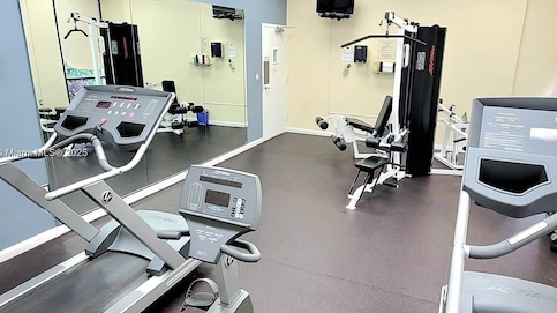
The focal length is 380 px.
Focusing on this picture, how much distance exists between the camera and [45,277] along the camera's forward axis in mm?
2549

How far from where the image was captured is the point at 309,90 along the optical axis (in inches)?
284

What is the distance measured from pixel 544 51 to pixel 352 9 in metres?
3.08

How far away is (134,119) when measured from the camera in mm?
2339

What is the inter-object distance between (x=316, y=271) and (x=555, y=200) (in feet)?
6.42

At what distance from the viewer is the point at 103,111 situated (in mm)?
2445

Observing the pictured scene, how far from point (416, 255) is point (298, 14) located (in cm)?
521

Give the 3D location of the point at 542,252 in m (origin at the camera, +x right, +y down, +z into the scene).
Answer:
(2.30, 0.84, 3.12)

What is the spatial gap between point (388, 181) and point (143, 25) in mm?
3484

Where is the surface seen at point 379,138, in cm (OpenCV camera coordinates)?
(126, -23, 457)

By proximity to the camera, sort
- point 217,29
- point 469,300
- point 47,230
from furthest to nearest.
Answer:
1. point 217,29
2. point 47,230
3. point 469,300

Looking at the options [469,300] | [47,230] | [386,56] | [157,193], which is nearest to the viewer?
[469,300]

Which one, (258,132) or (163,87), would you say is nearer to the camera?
(163,87)

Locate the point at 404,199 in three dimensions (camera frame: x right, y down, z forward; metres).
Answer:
(1.48, 0.50, 4.34)

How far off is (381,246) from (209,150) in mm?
3239

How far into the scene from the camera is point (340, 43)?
6800 millimetres

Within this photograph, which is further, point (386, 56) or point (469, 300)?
point (386, 56)

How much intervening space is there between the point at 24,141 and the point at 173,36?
2.28 metres

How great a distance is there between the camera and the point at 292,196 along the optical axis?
4.40 m

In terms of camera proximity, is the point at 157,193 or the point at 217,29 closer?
the point at 157,193

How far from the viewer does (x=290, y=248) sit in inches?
129

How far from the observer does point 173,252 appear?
254cm

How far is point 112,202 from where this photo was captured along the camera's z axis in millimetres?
2183
